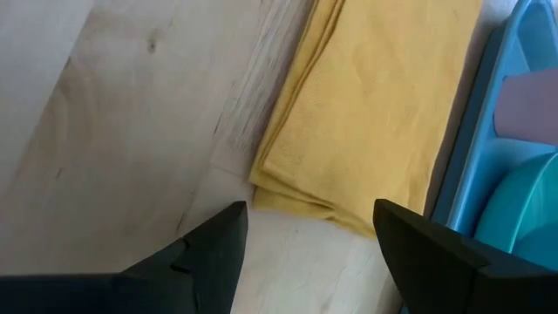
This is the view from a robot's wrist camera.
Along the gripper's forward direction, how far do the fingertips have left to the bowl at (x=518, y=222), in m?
0.078m
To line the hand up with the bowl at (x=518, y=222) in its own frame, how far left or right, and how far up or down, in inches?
right: 6.3in, down: 2.2in
